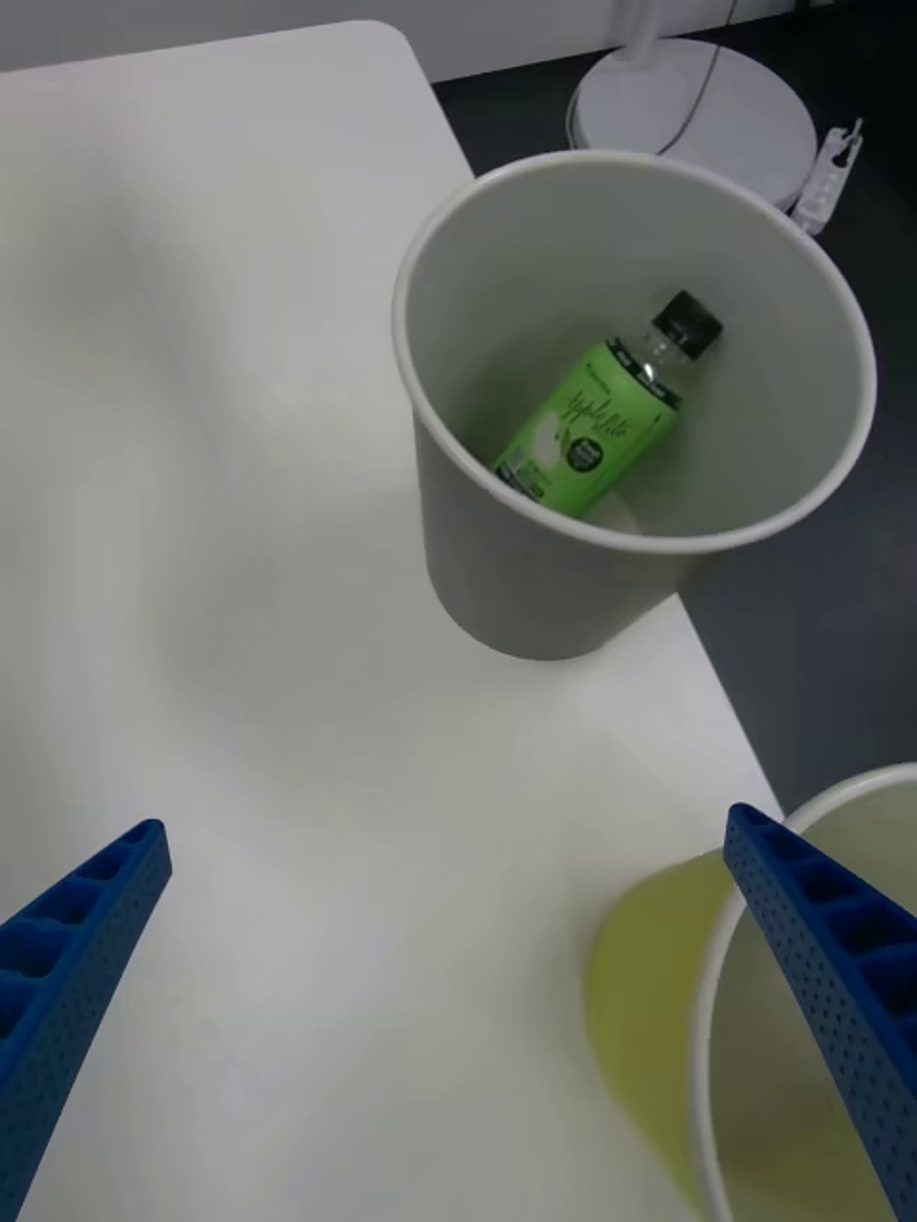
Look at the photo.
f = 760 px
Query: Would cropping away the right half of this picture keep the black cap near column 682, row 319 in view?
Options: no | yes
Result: no
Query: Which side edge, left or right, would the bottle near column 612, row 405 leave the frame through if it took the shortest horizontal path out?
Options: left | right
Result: right
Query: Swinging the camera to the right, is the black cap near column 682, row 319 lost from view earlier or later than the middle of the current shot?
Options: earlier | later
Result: later
